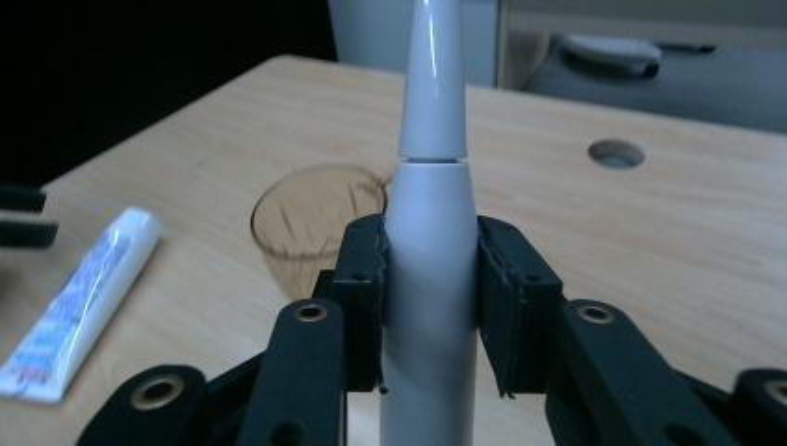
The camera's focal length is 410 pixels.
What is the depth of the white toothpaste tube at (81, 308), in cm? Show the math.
Real size ~ 4.1 cm
Endpoints: (59, 292), (105, 327)
Apparent size = sqrt((105 - 59)**2 + (327 - 292)**2) = 58 px
Depth = focal length * real size / apparent size = 410 * 4.1 / 58 = 29.0 cm
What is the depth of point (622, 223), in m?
0.32
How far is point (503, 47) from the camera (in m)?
1.39
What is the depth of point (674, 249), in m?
0.29
